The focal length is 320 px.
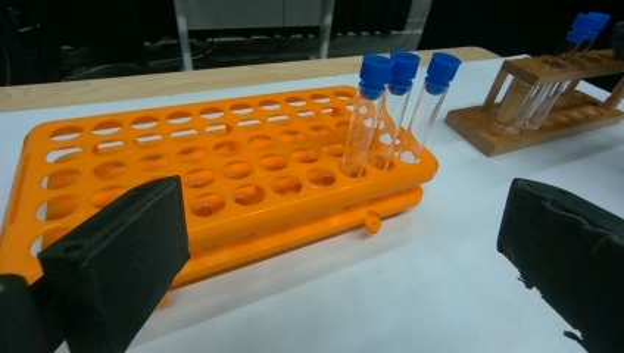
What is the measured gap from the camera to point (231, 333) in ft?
0.551

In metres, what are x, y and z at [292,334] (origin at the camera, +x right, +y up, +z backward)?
(-0.011, -0.084, -0.170)

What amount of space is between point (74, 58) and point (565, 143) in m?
2.117

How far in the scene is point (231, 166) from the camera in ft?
0.642

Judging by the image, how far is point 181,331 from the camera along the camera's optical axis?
0.544ft

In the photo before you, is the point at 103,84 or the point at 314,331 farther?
the point at 103,84

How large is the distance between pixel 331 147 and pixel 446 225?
10.7 cm

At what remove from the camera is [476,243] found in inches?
9.11

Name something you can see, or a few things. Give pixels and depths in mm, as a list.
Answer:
- wooden rack (537, 103): 311 mm
- orange rack (221, 158): 198 mm

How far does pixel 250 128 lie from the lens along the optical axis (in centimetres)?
22.8

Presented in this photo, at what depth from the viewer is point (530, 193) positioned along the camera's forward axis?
0.244ft

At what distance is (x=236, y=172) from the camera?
194 millimetres

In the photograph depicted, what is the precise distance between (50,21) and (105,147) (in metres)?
1.883

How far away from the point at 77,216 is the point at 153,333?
7.0 centimetres

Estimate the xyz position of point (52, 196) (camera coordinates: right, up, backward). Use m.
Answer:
(-0.132, -0.010, -0.161)

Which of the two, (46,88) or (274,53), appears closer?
(46,88)

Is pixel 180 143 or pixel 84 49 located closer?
pixel 180 143

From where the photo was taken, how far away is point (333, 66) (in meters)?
0.488
